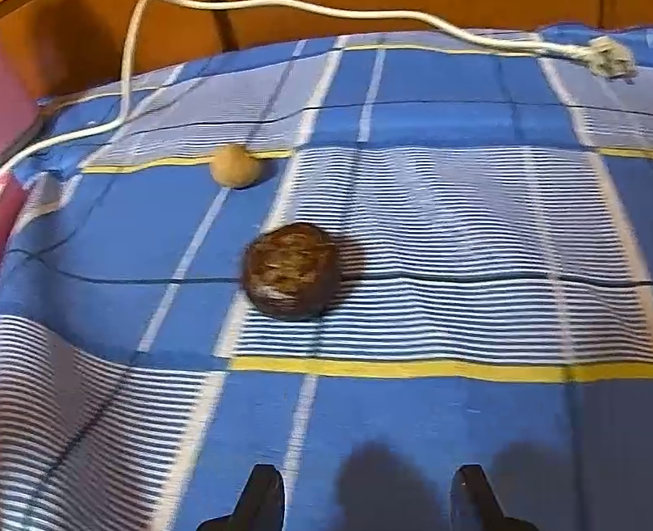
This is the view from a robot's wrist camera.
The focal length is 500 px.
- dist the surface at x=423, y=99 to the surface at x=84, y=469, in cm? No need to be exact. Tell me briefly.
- 29 cm or so.
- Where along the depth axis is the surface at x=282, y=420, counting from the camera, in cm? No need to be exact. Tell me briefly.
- About 16 cm from the camera.
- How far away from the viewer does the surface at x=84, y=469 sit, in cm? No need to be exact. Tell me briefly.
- Approximately 14 cm.
